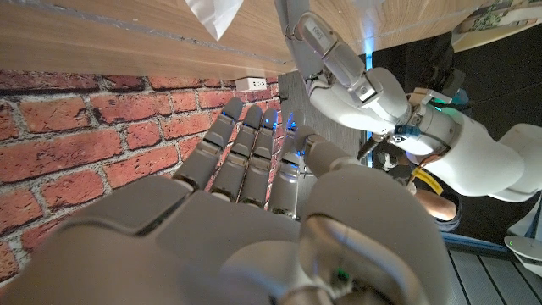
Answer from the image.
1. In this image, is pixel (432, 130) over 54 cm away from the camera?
no
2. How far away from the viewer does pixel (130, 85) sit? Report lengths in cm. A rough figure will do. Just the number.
48
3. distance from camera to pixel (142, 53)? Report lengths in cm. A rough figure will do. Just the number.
35
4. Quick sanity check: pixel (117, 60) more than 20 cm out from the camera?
yes
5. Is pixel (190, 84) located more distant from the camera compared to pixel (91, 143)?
yes
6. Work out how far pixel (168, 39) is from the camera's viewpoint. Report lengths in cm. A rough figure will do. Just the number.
30
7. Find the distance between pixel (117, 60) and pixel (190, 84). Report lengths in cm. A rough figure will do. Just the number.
27
